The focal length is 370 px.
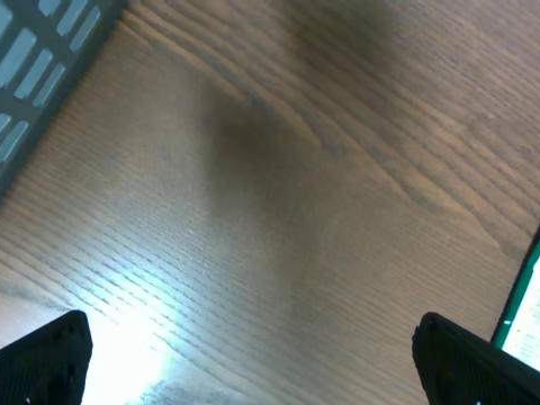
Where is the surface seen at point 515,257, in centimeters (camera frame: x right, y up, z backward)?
(18.8, -4.2, -28.9)

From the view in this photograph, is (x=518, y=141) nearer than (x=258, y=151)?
No

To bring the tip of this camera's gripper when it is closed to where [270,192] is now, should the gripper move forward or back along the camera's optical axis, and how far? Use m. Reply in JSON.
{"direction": "forward", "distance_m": 0.164}

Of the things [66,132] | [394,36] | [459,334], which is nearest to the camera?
[459,334]

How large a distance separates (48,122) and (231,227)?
0.141m

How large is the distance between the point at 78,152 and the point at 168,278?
0.344ft

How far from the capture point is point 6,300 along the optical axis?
0.762 ft

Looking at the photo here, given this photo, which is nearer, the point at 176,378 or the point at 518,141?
the point at 176,378

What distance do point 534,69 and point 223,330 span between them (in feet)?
1.013

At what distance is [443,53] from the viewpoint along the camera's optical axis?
281 mm

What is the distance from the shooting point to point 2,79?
0.145 metres

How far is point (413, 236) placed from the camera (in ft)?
0.905

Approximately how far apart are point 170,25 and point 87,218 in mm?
145

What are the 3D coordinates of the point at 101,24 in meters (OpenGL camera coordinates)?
(-0.099, 0.105, -0.209)

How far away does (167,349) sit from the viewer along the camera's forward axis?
0.248m

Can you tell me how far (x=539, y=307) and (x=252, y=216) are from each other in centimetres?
22.4

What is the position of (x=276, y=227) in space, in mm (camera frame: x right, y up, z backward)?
(4, -18, -260)

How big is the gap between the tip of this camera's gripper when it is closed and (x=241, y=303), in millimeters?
166

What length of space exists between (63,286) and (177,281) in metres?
0.076

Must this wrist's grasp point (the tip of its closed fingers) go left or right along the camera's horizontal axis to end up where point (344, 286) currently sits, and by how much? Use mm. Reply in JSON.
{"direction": "right", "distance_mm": 60}

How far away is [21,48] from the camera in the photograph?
0.145 meters

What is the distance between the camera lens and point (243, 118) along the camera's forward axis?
0.841ft

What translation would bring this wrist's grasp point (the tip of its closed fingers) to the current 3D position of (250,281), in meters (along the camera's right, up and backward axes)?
(-0.008, -0.022, -0.162)

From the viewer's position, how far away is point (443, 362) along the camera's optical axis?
0.271 ft

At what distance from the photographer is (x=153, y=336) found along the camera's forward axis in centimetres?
24.7

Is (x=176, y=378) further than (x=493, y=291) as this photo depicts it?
No

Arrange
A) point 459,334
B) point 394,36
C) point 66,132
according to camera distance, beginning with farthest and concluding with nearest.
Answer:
point 394,36 > point 66,132 > point 459,334
